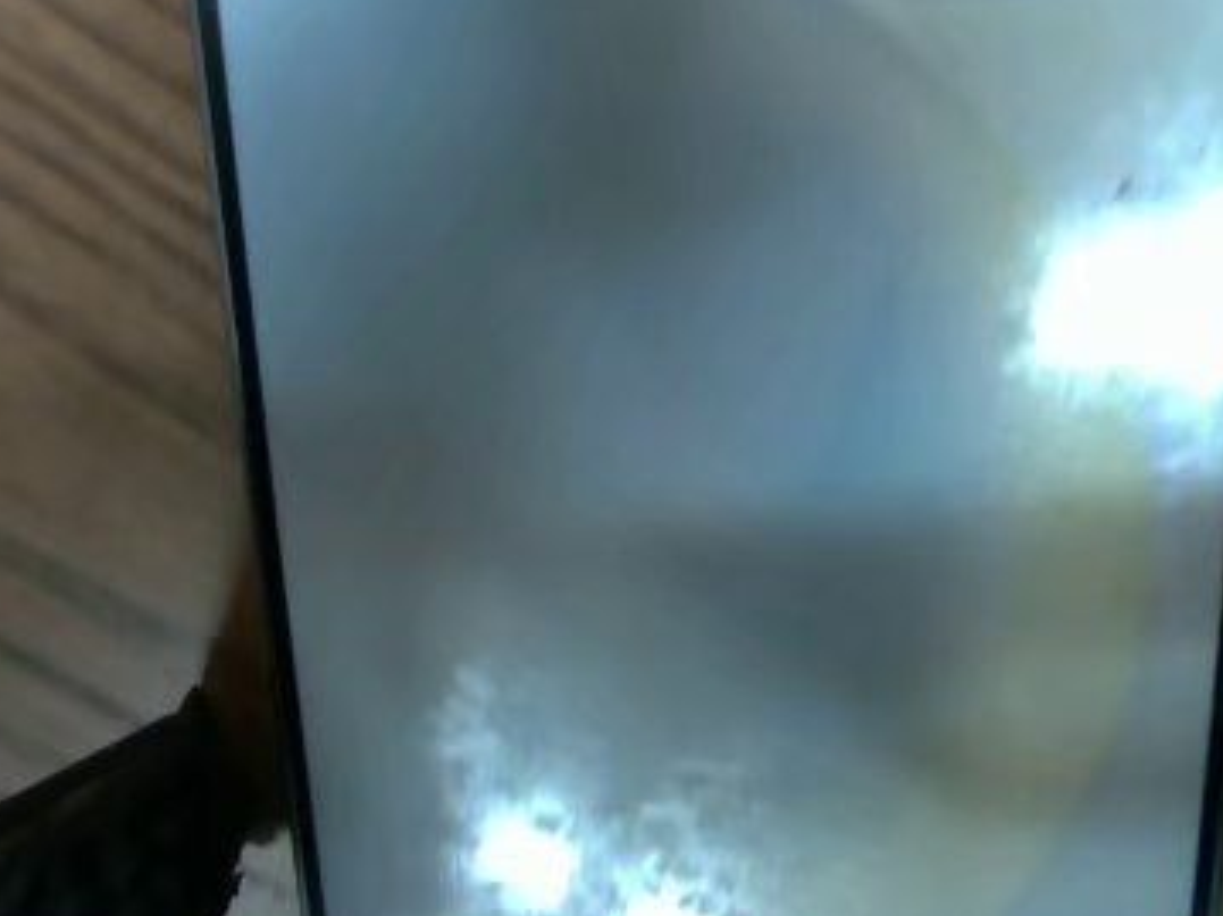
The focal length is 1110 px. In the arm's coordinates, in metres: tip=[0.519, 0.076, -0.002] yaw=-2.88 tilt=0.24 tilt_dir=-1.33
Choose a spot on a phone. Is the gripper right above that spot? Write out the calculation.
Phone: at (751, 73)
Spot straight below the gripper: (754, 771)
Offset right in the picture ≈ -0.001 m
Offset up in the picture ≈ 0.057 m
Picture right, in the arm's axes = (cos(yaw), sin(yaw)) = (cos(-2.88), sin(-2.88)) = (-0.966, -0.259)
Picture up, in the arm's axes = (-sin(yaw), cos(yaw)) = (0.259, -0.966)
Move = offset right × picture right + offset up × picture up = -0.001 × (-0.966, -0.259) + 0.057 × (0.259, -0.966) = (0.016, -0.055) m
Goal = tip + move = (0.519, 0.076) + (0.016, -0.055) = (0.535, 0.021) m
Length of the move = √(0.016² + (-0.055)²) = 0.057 m
Lined up (within 0.02 m)? 0.057 ≥ 0.02, so no
